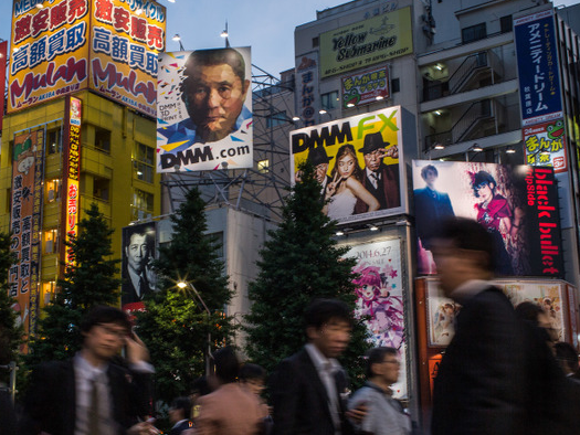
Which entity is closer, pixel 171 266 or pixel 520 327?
pixel 520 327

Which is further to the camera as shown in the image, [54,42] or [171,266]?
[54,42]

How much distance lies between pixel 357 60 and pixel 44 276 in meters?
20.6

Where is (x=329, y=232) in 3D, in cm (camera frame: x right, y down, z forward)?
(130, 50, 2678)

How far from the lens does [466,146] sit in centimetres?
4260

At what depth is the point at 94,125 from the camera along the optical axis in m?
41.6

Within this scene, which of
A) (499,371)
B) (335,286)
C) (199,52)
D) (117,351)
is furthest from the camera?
(199,52)

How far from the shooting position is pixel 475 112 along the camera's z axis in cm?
4387

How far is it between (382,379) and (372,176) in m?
30.1

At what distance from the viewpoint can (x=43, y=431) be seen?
3776 mm

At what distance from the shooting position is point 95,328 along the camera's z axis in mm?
4031

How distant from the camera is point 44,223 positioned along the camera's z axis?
3888cm

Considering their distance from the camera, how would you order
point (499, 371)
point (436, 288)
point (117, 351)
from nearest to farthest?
point (499, 371) → point (436, 288) → point (117, 351)

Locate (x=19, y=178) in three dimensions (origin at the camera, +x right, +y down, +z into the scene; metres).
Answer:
(-13.71, -1.98, 41.05)

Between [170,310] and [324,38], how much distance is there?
24701mm

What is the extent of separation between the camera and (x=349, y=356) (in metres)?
25.1

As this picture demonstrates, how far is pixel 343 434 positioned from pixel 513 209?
1293 inches

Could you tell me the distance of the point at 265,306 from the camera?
25.8m

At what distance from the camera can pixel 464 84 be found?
143 feet

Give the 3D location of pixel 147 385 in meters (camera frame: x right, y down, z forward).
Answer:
(-0.77, 0.91, 4.34)

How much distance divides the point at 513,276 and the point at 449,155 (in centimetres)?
1049

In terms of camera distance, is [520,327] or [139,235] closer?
[520,327]

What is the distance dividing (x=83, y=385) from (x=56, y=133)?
127ft
